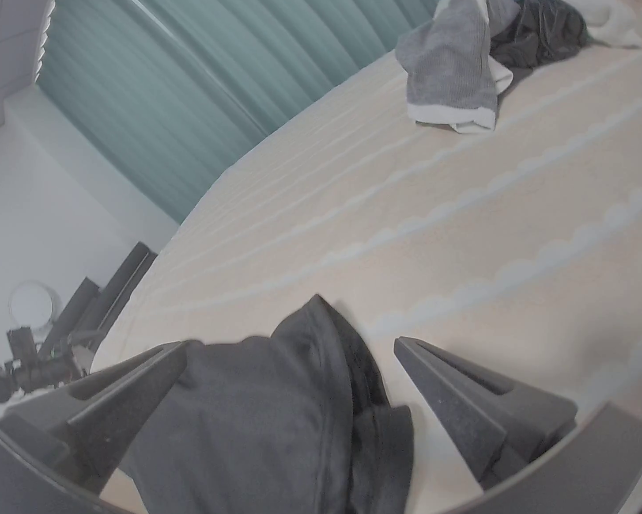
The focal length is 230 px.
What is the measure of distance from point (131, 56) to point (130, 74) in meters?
0.152

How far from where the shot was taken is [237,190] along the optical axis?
2.305 feet

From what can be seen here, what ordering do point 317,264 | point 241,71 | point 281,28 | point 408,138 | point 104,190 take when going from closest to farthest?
point 317,264
point 408,138
point 281,28
point 241,71
point 104,190

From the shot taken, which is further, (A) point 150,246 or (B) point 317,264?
(A) point 150,246

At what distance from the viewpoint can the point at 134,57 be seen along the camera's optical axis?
3.140 feet

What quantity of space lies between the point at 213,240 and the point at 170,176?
1.947 meters

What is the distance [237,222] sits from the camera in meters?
0.480

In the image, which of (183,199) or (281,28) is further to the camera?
(183,199)

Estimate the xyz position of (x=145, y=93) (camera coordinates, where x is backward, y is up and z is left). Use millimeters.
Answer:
(-1206, 1288, 1365)

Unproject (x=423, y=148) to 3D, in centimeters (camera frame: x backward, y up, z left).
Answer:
(-24.4, 12.2, -12.4)

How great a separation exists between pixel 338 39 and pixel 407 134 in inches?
50.61

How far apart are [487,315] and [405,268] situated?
0.068m

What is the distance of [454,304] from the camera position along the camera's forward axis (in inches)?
5.30

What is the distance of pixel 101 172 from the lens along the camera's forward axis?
162.0 cm

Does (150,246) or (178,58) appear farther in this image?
(150,246)

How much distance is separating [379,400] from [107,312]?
2.449 metres

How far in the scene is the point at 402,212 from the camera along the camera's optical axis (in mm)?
208

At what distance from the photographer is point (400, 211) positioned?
210 mm

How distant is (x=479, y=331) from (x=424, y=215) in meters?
0.106

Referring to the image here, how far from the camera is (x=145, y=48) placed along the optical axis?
0.925 meters

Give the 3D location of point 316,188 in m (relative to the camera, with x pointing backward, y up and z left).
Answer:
(-0.346, 0.105, 0.006)

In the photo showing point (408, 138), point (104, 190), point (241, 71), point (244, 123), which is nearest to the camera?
point (408, 138)

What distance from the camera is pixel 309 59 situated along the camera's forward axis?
108.7 centimetres
